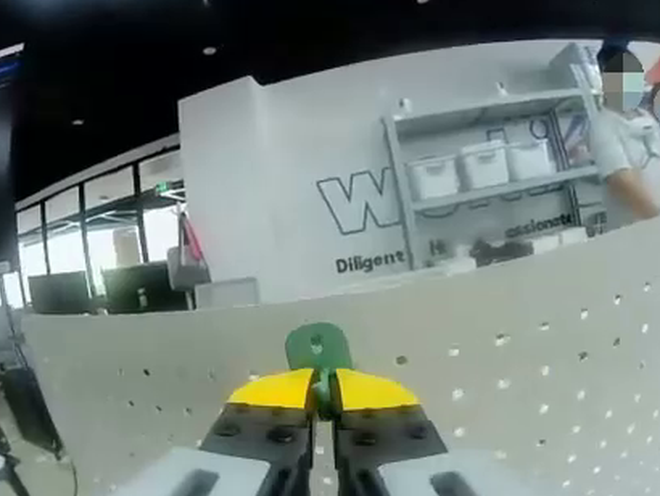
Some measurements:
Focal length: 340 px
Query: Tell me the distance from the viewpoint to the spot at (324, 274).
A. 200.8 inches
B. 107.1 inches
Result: B. 107.1 inches
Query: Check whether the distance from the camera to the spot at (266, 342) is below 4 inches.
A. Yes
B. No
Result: B. No
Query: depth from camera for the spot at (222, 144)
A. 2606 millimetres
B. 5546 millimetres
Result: A. 2606 millimetres
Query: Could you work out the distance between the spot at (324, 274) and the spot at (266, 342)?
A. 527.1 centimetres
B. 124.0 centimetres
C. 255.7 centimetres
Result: C. 255.7 centimetres
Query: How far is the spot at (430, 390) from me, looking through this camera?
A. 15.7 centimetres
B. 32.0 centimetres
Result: A. 15.7 centimetres
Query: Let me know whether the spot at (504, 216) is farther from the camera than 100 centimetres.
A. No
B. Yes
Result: B. Yes
